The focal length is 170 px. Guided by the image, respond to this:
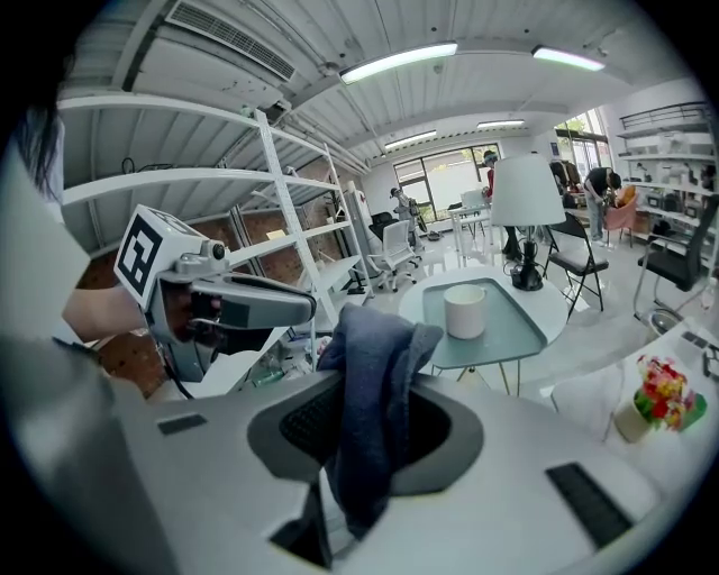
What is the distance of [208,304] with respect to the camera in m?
0.113

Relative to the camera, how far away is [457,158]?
145.33 inches

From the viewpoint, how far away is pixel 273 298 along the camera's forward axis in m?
0.128

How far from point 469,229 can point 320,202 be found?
3251 millimetres

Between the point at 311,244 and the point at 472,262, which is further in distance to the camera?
the point at 472,262

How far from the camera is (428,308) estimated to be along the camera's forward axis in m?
0.471

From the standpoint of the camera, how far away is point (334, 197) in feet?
6.880

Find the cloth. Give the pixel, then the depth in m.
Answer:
(372,393), 0.077 m

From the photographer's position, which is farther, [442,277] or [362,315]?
[442,277]

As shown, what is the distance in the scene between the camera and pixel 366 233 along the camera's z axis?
2.537 meters

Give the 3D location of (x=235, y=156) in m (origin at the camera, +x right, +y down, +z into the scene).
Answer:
(-1.032, -1.019, 0.958)

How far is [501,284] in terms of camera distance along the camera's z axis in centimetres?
42.5

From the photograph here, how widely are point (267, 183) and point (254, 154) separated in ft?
1.692

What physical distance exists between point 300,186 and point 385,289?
1587mm

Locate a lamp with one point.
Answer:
(528,198)

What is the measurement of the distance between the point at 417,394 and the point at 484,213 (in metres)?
3.569

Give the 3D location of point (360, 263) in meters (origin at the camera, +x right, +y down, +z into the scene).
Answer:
(-0.068, -0.275, 2.157)

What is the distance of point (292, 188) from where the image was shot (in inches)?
50.48

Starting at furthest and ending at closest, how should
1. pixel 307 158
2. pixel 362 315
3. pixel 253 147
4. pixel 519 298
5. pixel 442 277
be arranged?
pixel 307 158 > pixel 253 147 > pixel 442 277 > pixel 519 298 > pixel 362 315
